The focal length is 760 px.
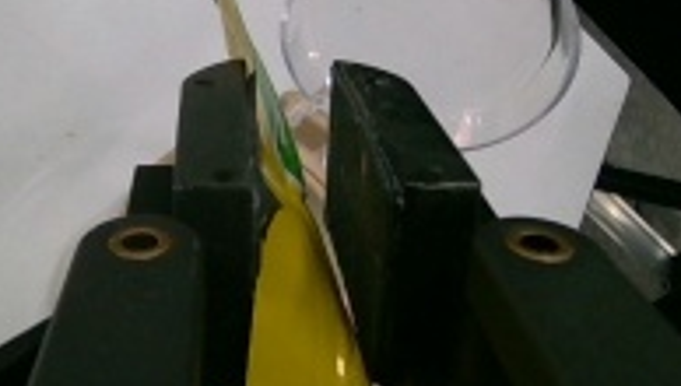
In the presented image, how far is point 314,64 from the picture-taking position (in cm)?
22.1

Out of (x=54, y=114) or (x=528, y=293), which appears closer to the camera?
(x=528, y=293)

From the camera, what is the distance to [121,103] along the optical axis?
0.315 metres

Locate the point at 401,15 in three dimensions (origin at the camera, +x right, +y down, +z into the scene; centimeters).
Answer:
(1.7, -5.0, 21.8)

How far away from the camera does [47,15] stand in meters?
0.306

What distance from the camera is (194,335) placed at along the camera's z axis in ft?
0.210

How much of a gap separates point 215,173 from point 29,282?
0.715 ft

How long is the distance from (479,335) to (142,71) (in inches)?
10.73

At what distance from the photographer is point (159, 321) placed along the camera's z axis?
64 millimetres

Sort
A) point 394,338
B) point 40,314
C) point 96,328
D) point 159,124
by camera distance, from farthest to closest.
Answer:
point 159,124
point 40,314
point 394,338
point 96,328

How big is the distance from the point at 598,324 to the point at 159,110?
27.9 cm

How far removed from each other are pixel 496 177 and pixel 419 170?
353 millimetres

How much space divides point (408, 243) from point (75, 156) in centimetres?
24.3

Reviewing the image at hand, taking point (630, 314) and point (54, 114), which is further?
point (54, 114)

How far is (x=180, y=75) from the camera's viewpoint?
1.104 ft

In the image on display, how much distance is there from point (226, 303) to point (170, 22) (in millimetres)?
281

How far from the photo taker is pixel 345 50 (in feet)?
0.730

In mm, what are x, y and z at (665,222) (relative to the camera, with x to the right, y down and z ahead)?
(607, 51, 1578)

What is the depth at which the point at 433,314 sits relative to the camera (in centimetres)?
8.7

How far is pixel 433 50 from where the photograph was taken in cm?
22.4

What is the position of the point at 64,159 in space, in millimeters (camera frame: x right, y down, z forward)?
(-110, -13, 294)

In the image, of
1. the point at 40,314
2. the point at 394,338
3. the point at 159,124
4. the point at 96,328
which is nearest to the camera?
the point at 96,328

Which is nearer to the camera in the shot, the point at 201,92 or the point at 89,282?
the point at 89,282
